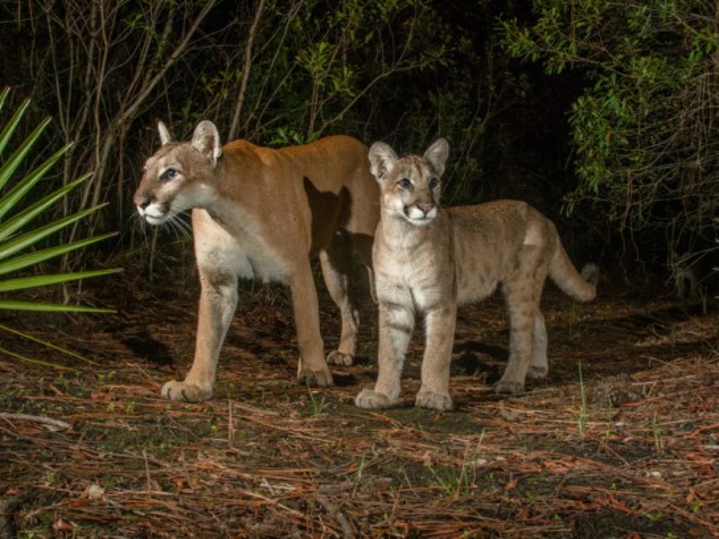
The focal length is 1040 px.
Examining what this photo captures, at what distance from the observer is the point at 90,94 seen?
8.02 meters

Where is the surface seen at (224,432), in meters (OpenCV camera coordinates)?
(-0.63, 0.76, 4.84)

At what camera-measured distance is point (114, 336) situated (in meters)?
7.33

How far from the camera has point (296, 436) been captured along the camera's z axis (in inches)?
189

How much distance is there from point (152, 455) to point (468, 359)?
3.13 m

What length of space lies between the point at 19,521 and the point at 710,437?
288cm

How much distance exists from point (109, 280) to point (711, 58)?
16.3ft

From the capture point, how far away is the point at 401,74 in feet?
37.5

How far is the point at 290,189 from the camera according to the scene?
6.42m

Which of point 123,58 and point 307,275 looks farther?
point 123,58

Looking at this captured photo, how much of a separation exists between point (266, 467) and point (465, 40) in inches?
254

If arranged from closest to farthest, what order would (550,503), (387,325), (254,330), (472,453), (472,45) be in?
1. (550,503)
2. (472,453)
3. (387,325)
4. (254,330)
5. (472,45)

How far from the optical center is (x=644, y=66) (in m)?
7.41

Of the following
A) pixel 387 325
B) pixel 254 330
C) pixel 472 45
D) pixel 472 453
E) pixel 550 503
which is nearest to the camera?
pixel 550 503

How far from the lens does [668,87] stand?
7.80 metres

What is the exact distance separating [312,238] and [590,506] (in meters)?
3.33

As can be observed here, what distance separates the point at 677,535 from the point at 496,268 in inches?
119

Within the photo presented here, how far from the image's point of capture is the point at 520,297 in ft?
21.4

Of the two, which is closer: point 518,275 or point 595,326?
point 518,275

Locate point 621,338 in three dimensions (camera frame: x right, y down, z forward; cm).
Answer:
(216, 57, 862)

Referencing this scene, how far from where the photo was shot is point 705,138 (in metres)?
8.26

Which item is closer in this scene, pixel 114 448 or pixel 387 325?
pixel 114 448

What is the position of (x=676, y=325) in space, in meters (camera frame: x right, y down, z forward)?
(2.75, 0.49, 9.11)
